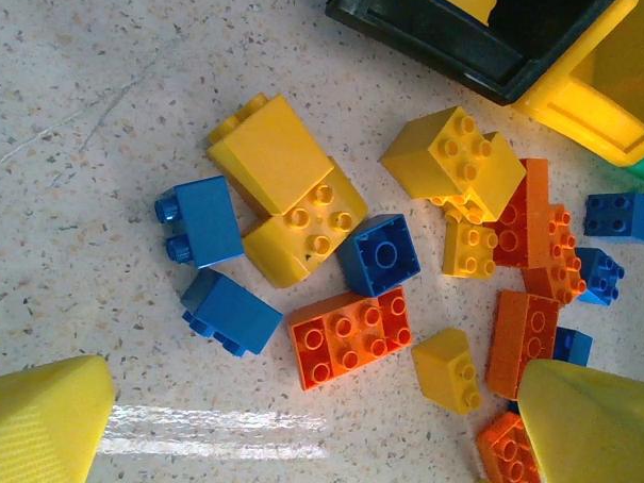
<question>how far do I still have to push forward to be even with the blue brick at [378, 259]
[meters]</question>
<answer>Around 0.110 meters to go.</answer>
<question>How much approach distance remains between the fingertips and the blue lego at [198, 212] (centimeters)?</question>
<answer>Close to 7.0 centimeters.</answer>
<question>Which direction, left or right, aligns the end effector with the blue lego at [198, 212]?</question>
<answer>Left, I think.</answer>
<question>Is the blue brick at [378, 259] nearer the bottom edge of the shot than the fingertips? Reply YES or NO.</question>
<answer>NO.</answer>
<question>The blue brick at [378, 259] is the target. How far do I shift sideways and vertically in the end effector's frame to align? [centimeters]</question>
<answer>In the tool frame, pointing the fingers straight at the blue brick at [378, 259] calls for a shift of 3.1 centimeters to the right and 3.5 centimeters down.</answer>
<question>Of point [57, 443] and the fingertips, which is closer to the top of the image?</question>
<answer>The fingertips are closer to the top edge than point [57, 443].</answer>
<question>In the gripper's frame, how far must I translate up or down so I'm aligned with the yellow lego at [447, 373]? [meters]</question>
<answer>The up/down move of the end effector in its own frame that lines it up with the yellow lego at [447, 373] is 0.092 meters down.</answer>
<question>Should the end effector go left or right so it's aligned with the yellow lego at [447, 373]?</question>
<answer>Pretty sure it's right.</answer>
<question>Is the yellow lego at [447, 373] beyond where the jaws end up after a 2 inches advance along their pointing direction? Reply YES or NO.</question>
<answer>YES</answer>
